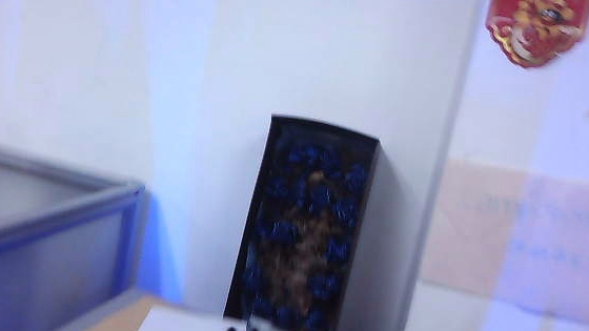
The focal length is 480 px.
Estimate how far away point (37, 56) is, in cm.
115.8
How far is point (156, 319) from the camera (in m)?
0.702
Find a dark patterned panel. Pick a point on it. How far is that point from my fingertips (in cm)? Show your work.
Where the fingertips would meet: at (241, 327), depth ≈ 9.6 cm
Dark patterned panel: at (310, 228), depth ≈ 92.9 cm
Ahead = object depth − fingertip depth = 92.9 − 9.6 = 83.3 cm
Right of the fingertips ≈ 5.8 cm
Down from the fingertips ≈ 13.2 cm
Total distance = √(ahead² + right² + down²) = √(83.3² + 5.8² + 13.2²) = 84.5 cm
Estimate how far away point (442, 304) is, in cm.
78.3
